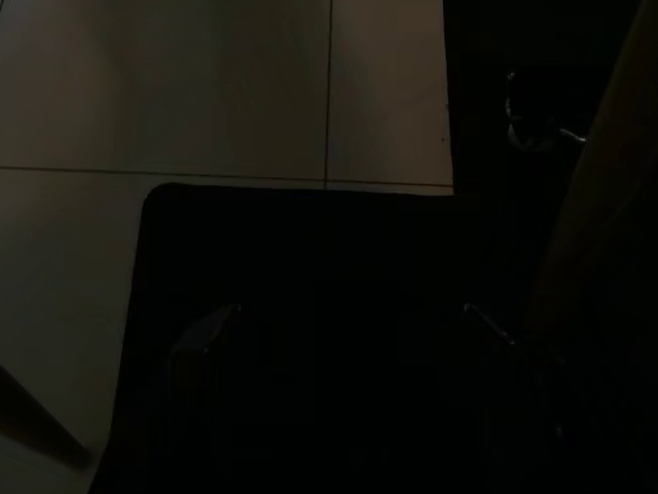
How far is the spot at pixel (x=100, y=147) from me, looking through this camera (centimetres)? Looks like 85.9 centimetres.
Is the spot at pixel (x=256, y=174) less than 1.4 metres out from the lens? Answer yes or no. Yes
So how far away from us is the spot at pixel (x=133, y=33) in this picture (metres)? Somewhere near 0.932 metres.
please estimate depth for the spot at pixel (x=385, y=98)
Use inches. Its depth is about 35.5 inches.
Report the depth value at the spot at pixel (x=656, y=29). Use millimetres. Roughly 283 millimetres from the viewpoint.
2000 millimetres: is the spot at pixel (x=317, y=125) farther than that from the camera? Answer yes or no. No
